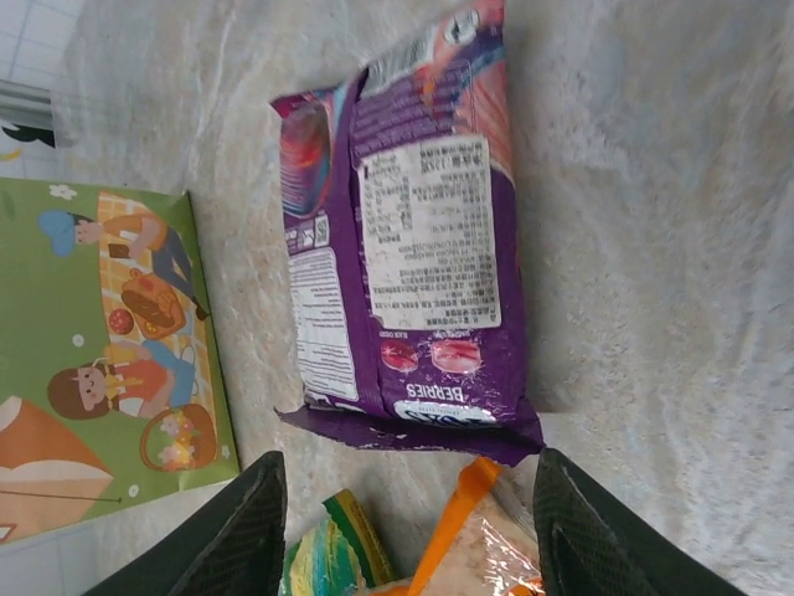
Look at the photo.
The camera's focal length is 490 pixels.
What planar move lines the claw up with the purple glossy packet at <410, 248>, no forward motion in cm?
Answer:
left by 0.0, up by 1.7
If the end effector travels 4 centimetres straight along where it's pointed, does it stop short of the purple glossy packet at <410, 248>? Reply YES or NO.
Answer:
YES
